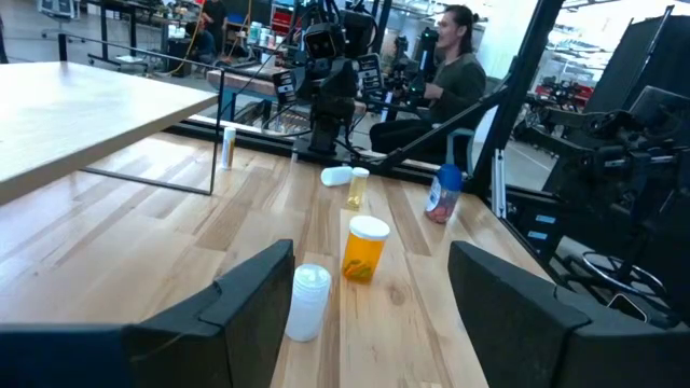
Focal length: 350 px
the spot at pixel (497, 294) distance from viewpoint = 8.1 cm
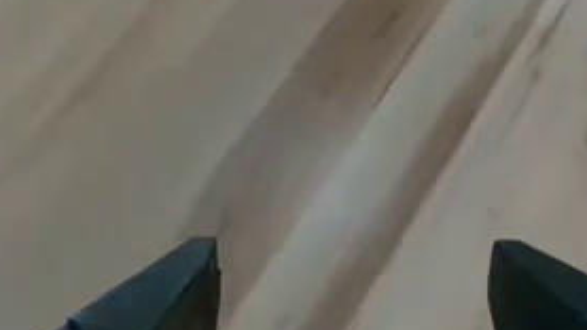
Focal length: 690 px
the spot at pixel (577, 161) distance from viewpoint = 35.3 cm
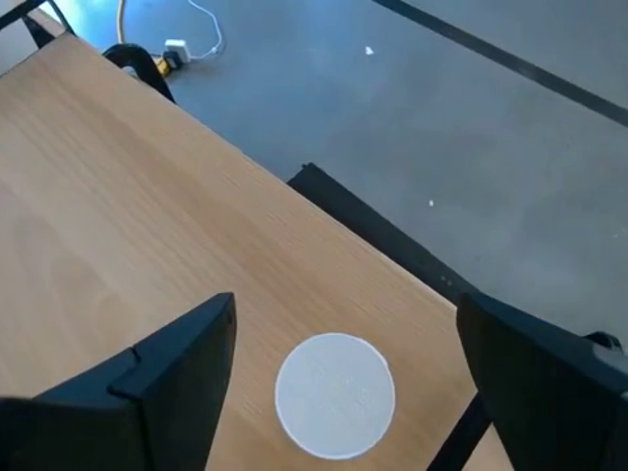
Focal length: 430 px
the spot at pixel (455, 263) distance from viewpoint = 131.7 cm
